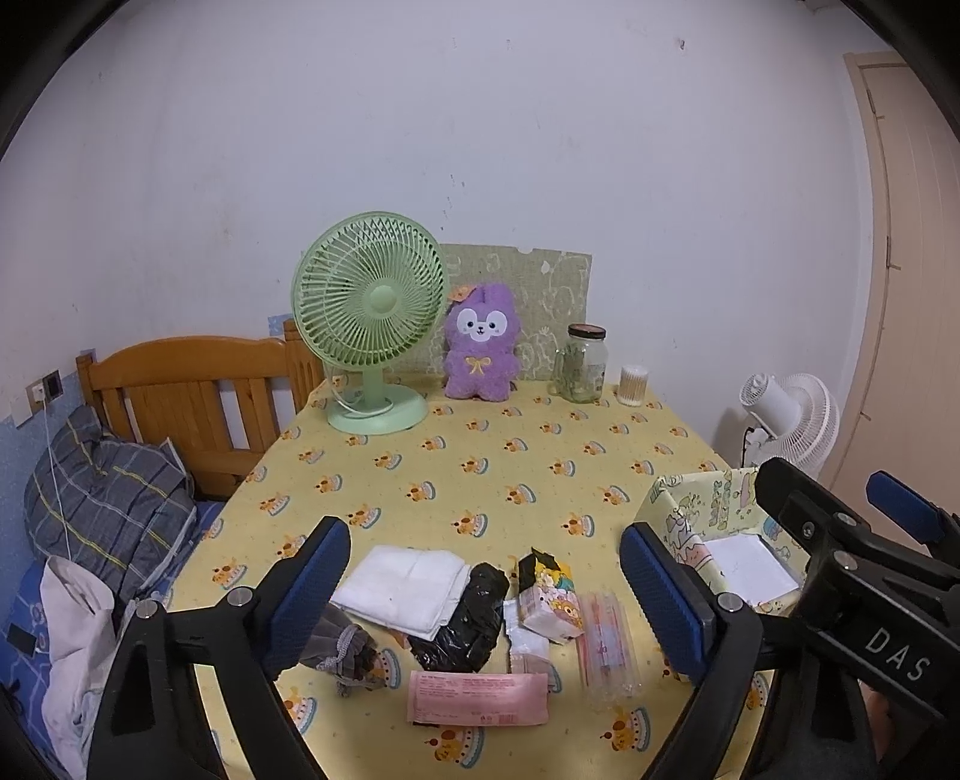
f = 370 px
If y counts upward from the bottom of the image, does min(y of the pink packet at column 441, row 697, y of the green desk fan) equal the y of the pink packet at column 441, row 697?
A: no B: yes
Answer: B: yes
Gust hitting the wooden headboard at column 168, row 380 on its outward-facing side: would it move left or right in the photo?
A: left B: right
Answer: B: right
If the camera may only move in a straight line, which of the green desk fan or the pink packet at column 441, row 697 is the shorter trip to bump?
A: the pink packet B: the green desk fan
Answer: A: the pink packet
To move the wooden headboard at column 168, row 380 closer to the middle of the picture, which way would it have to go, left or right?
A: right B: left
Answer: A: right
